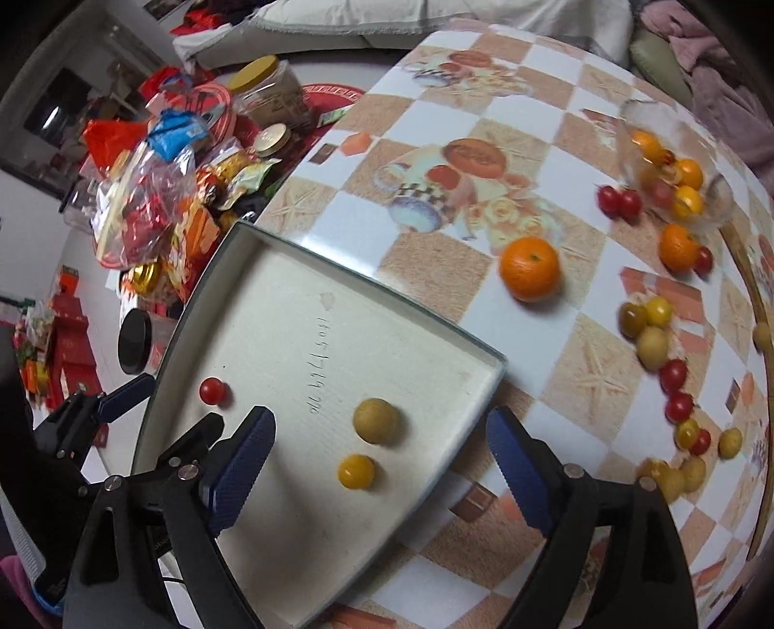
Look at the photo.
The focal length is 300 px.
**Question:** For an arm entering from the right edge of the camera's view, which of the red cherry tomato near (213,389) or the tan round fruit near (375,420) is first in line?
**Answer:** The tan round fruit

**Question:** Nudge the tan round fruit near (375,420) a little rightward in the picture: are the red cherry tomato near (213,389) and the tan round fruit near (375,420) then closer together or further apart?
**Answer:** Further apart

